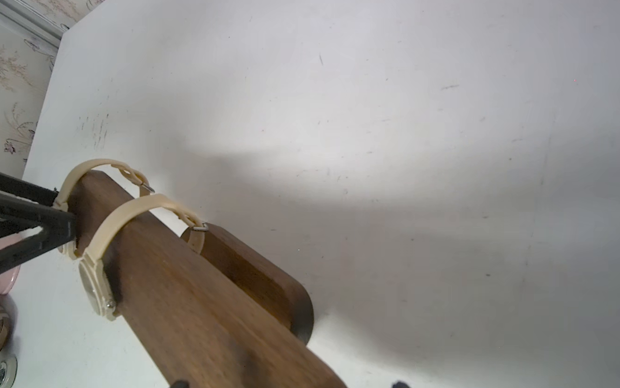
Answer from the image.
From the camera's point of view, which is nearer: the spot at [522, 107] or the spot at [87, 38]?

For the spot at [522, 107] versus the spot at [87, 38], closer to the camera is the spot at [522, 107].

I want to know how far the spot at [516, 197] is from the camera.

Relative to the camera, the spot at [516, 197] sits at a depth of 6.2 inches.

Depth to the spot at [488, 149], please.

The camera sees the spot at [488, 149] at a depth of 6.7 inches.

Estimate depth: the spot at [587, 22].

From the look of it, the spot at [587, 22] is 6.5 inches from the camera.

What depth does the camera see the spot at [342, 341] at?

The camera sees the spot at [342, 341] at a depth of 6.9 inches.

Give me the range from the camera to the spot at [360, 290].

The spot at [360, 290] lies at roughly 7.0 inches from the camera.

